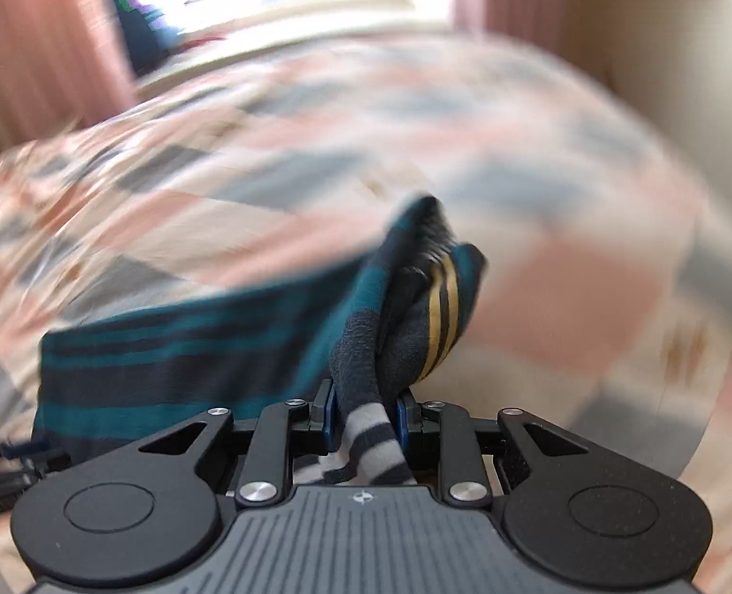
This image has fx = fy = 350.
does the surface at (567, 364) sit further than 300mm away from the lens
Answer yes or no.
No.

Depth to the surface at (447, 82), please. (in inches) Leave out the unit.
23.5

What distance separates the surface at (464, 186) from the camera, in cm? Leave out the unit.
35.5

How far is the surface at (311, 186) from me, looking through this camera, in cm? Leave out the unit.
43.0

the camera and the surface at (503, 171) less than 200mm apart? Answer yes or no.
No.

